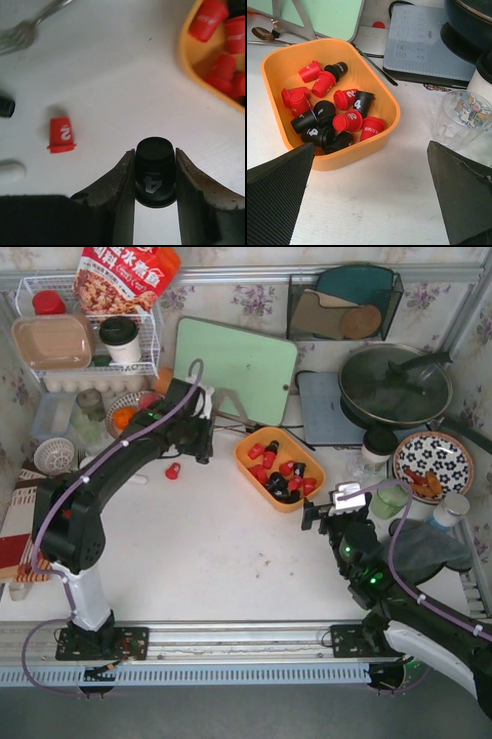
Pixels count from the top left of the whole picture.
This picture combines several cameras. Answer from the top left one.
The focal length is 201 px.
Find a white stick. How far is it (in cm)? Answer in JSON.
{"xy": [0, 171], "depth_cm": 26.4}
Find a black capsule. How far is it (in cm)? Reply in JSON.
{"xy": [154, 168], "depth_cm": 12.2}
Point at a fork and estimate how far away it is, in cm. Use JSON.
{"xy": [25, 30], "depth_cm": 24.5}
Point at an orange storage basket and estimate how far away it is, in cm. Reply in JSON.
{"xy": [194, 76], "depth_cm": 21.0}
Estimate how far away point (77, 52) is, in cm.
25.7
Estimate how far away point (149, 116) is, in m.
0.279
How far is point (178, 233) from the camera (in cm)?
31.7
